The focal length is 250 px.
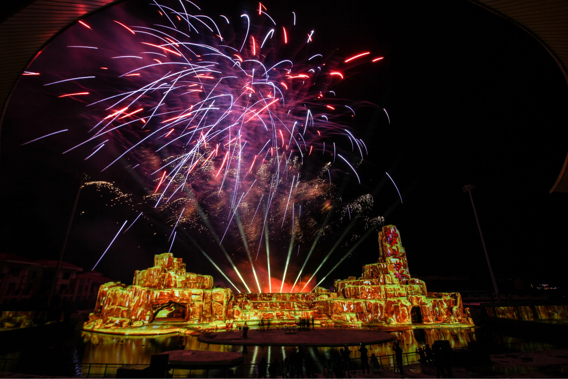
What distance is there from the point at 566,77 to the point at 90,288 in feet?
255

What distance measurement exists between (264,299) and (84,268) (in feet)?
140

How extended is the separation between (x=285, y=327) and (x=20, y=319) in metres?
26.6

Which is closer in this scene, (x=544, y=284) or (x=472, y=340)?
(x=472, y=340)

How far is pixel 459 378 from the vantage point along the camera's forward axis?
1087 centimetres

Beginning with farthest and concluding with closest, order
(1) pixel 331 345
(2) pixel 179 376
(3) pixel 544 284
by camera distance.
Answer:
(3) pixel 544 284 → (1) pixel 331 345 → (2) pixel 179 376

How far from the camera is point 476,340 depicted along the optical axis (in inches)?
848

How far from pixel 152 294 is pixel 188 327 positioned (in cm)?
585

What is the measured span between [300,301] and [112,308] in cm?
2554

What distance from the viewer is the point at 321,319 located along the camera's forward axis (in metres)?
37.1

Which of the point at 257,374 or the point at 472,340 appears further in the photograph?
the point at 472,340

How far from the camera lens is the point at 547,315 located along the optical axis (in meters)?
28.6

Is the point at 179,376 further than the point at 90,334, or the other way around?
the point at 90,334

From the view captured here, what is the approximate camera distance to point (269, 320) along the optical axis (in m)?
35.7

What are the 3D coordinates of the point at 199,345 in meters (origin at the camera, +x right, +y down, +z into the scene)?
(-6.90, 12.68, 19.98)

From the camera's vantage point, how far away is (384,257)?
41594 millimetres

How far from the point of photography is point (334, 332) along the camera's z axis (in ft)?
86.5

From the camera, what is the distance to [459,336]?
23484 mm

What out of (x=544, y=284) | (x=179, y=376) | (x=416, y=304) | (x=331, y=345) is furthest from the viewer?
(x=544, y=284)

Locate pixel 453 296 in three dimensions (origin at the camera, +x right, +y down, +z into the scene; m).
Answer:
(22.90, 14.37, 33.19)

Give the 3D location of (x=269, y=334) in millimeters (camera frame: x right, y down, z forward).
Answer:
(-1520, 14841, 25234)

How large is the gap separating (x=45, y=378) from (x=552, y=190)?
96.0 ft

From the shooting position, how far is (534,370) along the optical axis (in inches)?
473
